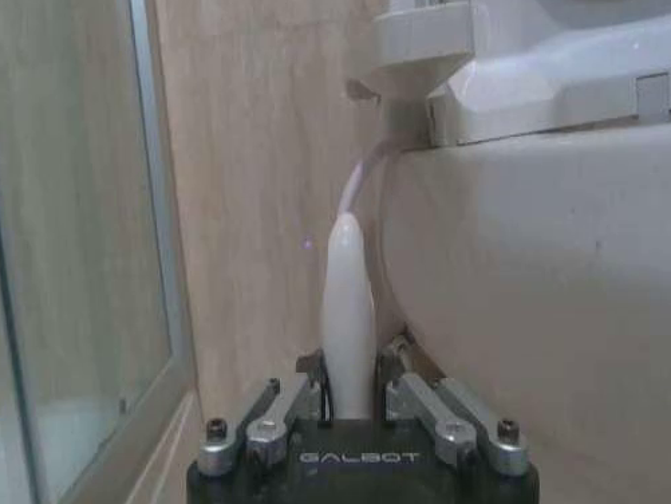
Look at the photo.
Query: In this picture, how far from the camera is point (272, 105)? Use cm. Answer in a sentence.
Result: The distance from the camera to point (272, 105) is 70.2 centimeters.
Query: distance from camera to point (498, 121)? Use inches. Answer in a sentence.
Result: Relative to the camera, point (498, 121) sits at a depth of 15.5 inches.
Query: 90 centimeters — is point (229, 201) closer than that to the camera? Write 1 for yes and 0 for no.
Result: 1
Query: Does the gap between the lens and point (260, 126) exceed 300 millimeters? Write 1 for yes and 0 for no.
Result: 1
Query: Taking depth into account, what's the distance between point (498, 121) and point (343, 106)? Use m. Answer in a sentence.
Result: Taking depth into account, point (498, 121) and point (343, 106) are 0.350 meters apart.
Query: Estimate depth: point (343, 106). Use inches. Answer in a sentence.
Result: From the viewpoint of this photo, point (343, 106) is 27.7 inches away.
